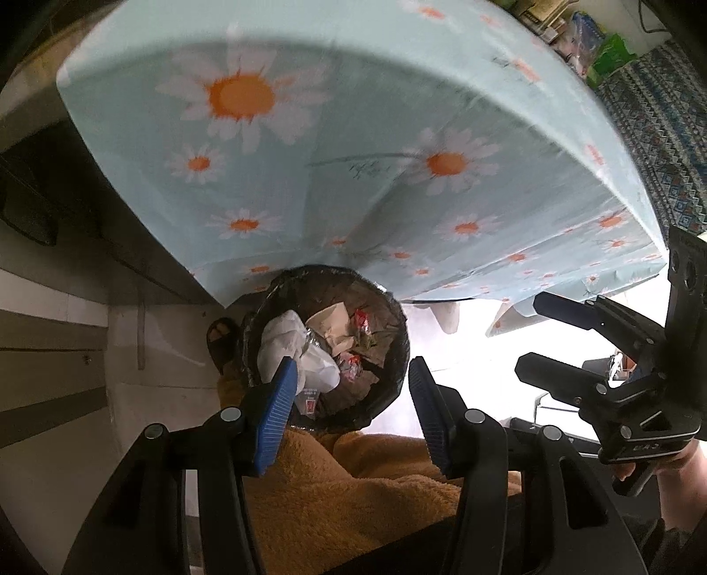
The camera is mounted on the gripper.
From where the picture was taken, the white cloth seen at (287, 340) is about 388 mm away.
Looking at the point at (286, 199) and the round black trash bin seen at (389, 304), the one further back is the round black trash bin seen at (389, 304).
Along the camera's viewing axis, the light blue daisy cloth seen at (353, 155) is 122 mm out.
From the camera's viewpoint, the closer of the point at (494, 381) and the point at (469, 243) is the point at (469, 243).
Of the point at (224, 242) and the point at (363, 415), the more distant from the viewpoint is the point at (363, 415).
